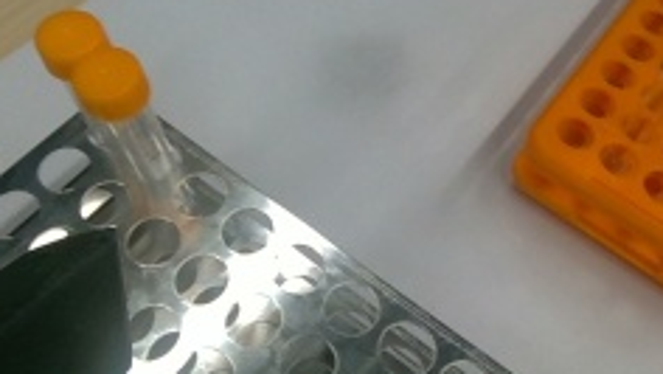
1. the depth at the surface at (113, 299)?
8.4 cm from the camera.
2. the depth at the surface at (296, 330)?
20.2 cm from the camera.
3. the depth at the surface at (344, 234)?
30.0 cm from the camera.
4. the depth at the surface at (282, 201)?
30.9 cm from the camera.
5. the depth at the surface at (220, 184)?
23.0 cm from the camera.
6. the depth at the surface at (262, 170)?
31.8 cm from the camera.
